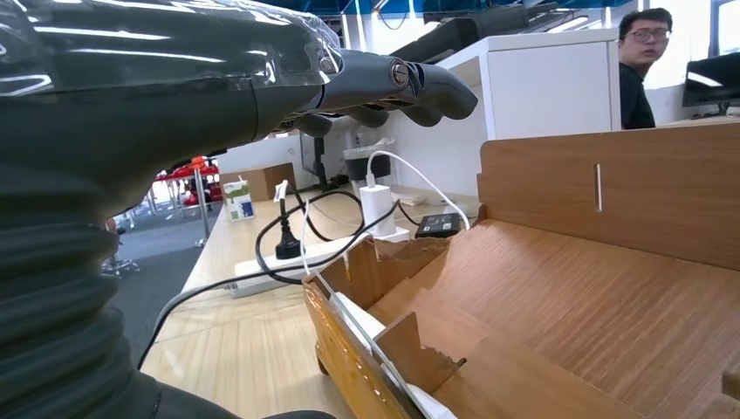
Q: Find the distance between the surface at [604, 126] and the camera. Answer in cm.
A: Approximately 47.3 centimeters
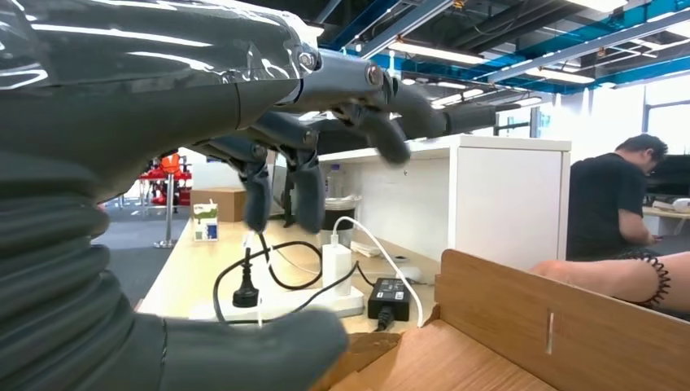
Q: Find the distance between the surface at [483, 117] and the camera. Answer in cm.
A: Approximately 50.3 centimeters
